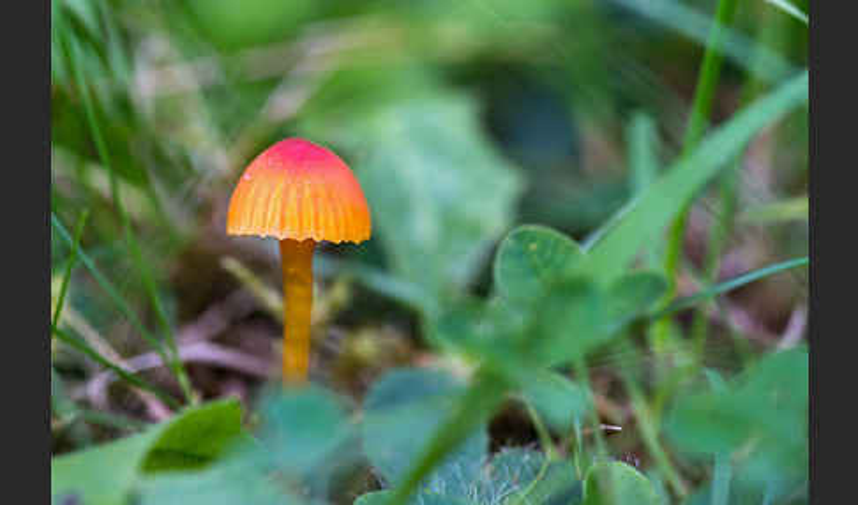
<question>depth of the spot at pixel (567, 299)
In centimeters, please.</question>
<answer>I'd estimate 11.6 centimeters.</answer>
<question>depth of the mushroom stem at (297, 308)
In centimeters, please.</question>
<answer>I'd estimate 16.0 centimeters.</answer>
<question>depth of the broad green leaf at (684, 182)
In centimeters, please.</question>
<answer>I'd estimate 13.1 centimeters.</answer>
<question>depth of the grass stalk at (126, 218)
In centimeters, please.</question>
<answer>I'd estimate 16.6 centimeters.</answer>
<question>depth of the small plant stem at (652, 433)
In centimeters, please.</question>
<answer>I'd estimate 16.2 centimeters.</answer>
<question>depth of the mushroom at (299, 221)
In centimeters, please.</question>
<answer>I'd estimate 14.9 centimeters.</answer>
